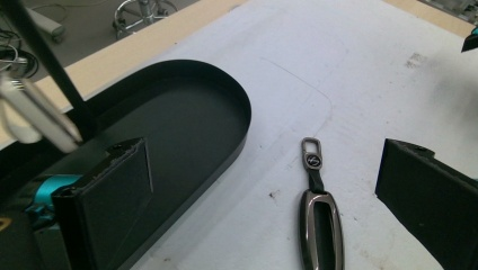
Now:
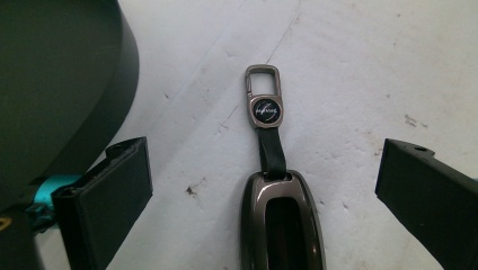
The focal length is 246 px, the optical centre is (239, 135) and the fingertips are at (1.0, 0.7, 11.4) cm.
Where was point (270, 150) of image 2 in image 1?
[315, 179]
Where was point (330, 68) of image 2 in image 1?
[348, 145]
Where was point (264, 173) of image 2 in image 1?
[312, 190]
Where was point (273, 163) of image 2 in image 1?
[317, 186]
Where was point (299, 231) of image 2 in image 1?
[330, 221]
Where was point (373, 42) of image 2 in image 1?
[372, 134]
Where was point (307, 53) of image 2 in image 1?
[335, 135]
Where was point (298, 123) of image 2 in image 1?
[329, 170]
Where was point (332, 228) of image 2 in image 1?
[347, 229]
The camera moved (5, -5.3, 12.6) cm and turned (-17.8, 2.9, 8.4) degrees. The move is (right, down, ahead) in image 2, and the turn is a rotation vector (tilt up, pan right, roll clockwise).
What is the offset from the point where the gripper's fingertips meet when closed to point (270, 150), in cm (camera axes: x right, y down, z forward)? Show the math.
In image 1: (315, 179)
Lens distortion: small
Corrected for the turn = (315, 179) rotated by (17.8, -2.9, -8.4) degrees = (301, 92)
Shift in y = 92 - 150 = -58 px
Pixels from centre = 92 - 135 = -43 px
Depth = (focal length * move down - pixels from centre * move ahead) / shift = (246 * (-5.3) - (-43) * 12.6) / (-58) = (-1303.8 - (-541.8)) / (-58) = -762 / (-58) = 13.1 cm
Right of the camera = (x - centre x) * depth / focal length = (270 - 239) * 13.1 / 246 = 1.7 cm
Down from the camera = (y - centre y) * depth / focal length = (150 - 135) * 13.1 / 246 = 0.8 cm
Offset = (right, down, depth) - fingertips = (1.7, 0.8, 13.1) - (1.0, 0.7, 11.4) = (0.7, 0.1, 1.7) cm
Between the fingers? no
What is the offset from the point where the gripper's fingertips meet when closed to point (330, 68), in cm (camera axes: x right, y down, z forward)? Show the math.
In image 1: (348, 145)
Lens distortion: small, but the point shifts too little to triangulate reliably
Estimated depth ~ 16.3 cm
Right of the camera = (x - centre x) * depth / focal length = (330 - 239) * 16.3 / 246 = 6.0 cm
Down from the camera = (y - centre y) * depth / focal length = (68 - 135) * 16.3 / 246 = -4.4 cm
Offset = (right, down, depth) - fingertips = (6.0, -4.4, 16.3) - (1.0, 0.7, 11.4) = (5.0, -5.1, 4.9) cm
Between the fingers? no
